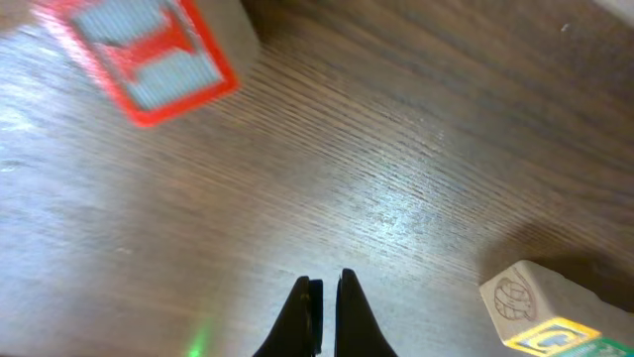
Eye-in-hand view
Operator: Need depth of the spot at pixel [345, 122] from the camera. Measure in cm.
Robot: 11.0 centimetres
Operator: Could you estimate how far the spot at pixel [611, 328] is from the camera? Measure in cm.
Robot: 15.3 centimetres
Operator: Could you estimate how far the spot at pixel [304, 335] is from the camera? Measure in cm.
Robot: 6.8 centimetres
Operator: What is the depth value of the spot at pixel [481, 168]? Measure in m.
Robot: 0.121 metres
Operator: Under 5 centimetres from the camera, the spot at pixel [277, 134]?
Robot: no
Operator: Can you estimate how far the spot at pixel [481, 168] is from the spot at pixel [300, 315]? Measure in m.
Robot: 0.089 metres
